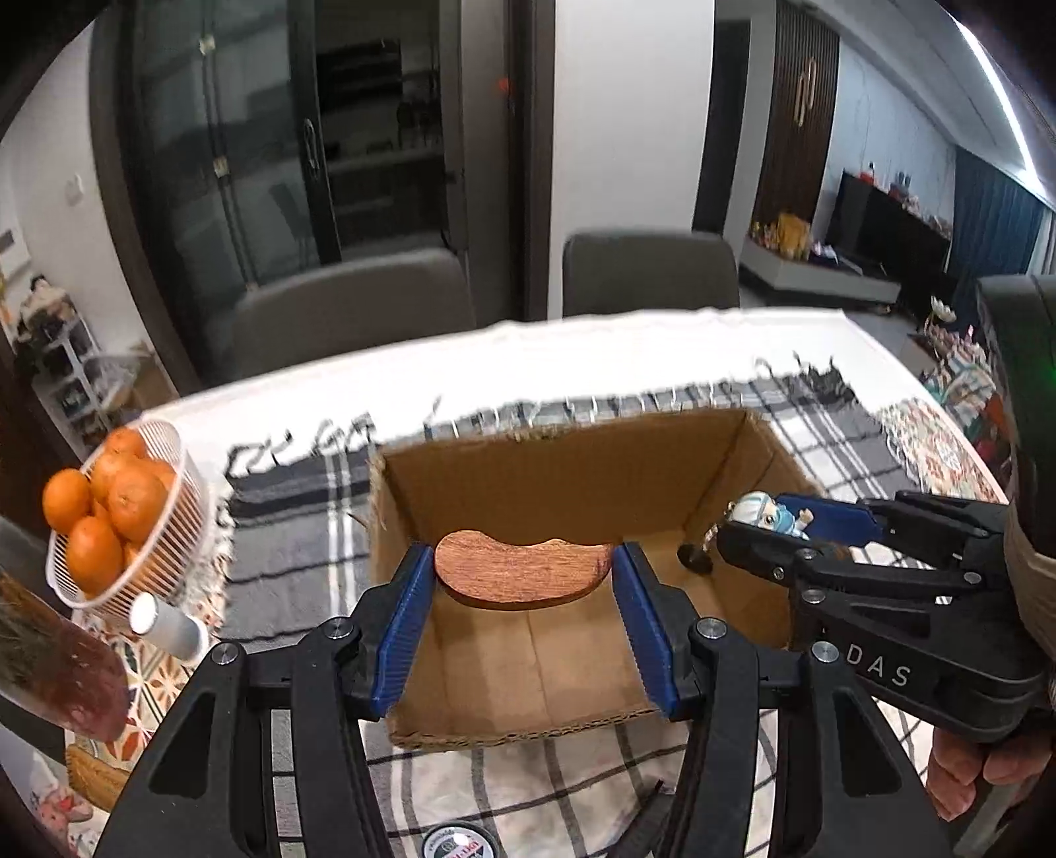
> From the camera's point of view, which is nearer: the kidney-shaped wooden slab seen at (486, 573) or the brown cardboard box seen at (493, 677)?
The kidney-shaped wooden slab.
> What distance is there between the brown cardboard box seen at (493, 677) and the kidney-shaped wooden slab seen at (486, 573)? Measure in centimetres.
18.2 centimeters.
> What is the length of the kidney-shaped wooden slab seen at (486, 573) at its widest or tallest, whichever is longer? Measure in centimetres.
5.0 centimeters.
